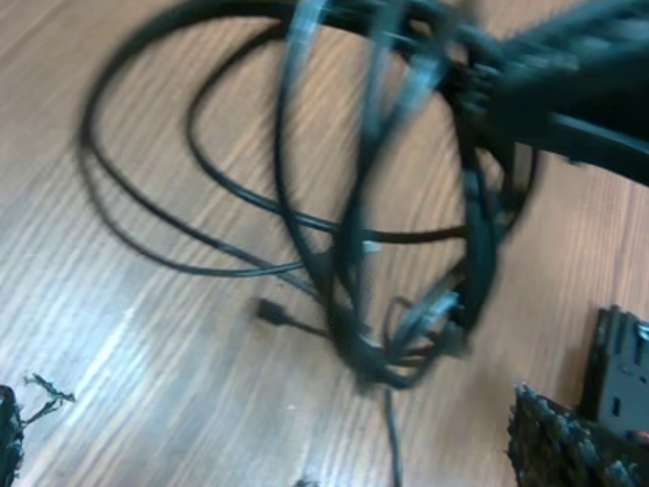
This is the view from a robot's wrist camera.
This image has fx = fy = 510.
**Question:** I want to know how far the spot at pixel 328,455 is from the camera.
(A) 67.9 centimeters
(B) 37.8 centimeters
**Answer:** (B)

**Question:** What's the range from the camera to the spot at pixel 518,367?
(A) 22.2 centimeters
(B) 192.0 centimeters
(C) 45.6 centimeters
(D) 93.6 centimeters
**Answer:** (C)

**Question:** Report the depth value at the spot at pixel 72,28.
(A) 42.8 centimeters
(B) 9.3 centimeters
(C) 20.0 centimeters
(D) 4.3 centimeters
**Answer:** (A)

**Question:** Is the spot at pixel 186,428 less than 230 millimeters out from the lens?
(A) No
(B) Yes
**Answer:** (A)

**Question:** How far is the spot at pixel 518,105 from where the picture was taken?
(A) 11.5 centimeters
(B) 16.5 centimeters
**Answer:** (A)

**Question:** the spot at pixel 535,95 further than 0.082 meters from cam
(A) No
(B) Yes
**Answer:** (B)

